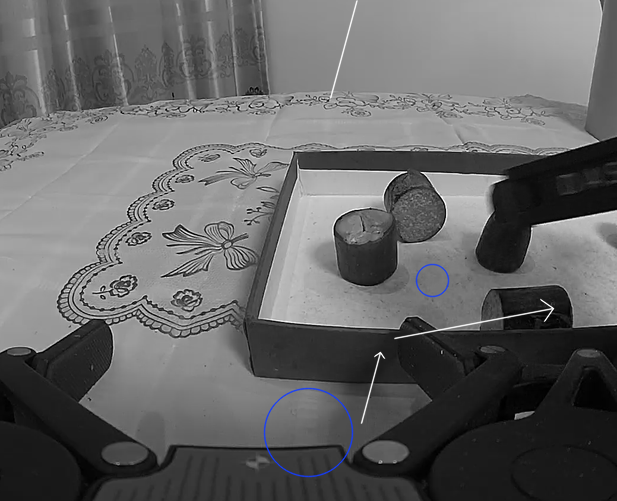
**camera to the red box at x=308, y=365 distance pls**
Looks like 17.8 centimetres.

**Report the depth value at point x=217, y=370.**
It's 18.9 centimetres away.

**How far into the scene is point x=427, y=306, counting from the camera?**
Point x=427, y=306 sits about 22.1 centimetres away.

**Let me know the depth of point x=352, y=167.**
32.1 centimetres from the camera.

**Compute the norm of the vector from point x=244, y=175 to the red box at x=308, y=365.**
I'd say 23.0 centimetres.

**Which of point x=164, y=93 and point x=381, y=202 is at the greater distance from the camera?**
I'd go with point x=164, y=93.

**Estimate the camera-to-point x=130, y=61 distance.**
It's roughly 89.4 centimetres from the lens.

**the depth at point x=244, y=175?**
Around 37.2 centimetres.

